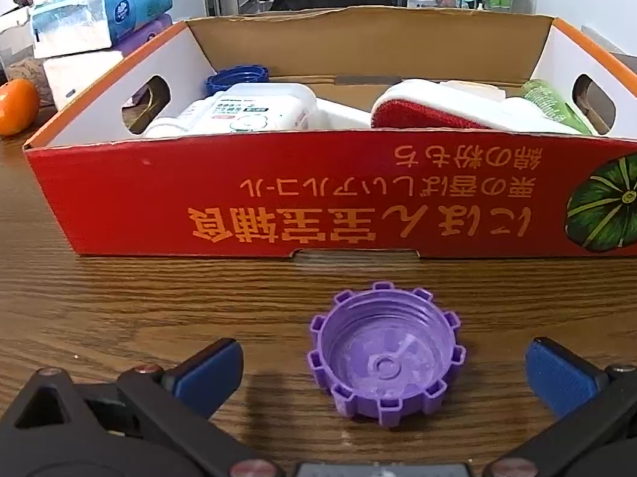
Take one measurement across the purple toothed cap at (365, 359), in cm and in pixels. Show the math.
Real size ≈ 5.1 cm
Endpoints: (312, 374), (455, 335)
Apparent size = √((455 − 312)² + (374 − 335)²) = 148 px
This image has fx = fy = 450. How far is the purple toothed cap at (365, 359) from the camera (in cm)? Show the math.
Depth = focal length × real size / apparent size = 450 × 5.1 / 148 = 15.5 cm
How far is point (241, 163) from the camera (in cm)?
17.0
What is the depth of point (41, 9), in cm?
28.1
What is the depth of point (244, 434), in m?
0.143
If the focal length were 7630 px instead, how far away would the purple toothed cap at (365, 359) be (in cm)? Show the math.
Depth = focal length × real size / apparent size = 7630 × 5.1 / 148 = 262.9 cm
